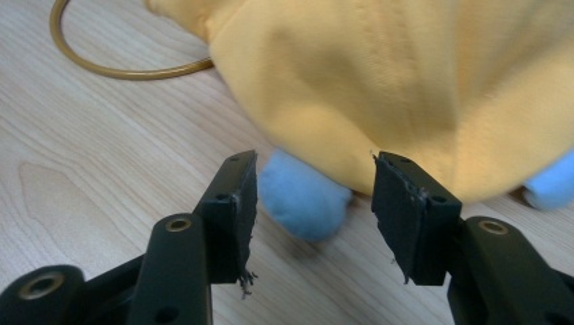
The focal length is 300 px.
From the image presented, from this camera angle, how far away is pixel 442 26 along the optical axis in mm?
105

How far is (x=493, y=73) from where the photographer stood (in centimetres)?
12.4

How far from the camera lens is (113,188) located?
0.491ft

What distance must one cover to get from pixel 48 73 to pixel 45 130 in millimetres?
48

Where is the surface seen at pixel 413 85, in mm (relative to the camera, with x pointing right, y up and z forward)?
(49, 29, 113)

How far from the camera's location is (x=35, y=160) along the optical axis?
0.157 m

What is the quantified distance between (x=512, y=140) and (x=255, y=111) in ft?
0.378

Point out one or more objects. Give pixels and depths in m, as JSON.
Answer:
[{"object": "yellow cloth", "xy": [406, 88], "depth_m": 0.114}]

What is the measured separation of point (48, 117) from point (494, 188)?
0.241 meters

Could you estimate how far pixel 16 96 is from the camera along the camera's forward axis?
0.585 ft

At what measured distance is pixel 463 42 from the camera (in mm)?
115

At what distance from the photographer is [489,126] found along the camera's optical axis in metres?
0.132

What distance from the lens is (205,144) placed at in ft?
0.540

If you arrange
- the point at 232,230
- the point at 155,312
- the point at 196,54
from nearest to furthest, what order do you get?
the point at 155,312 < the point at 232,230 < the point at 196,54

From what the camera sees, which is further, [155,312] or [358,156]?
[358,156]

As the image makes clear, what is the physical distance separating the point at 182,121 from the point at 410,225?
140 millimetres

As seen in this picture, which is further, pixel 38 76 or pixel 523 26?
pixel 38 76

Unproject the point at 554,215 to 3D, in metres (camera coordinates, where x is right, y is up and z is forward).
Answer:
(0.136, -0.027, 0.149)
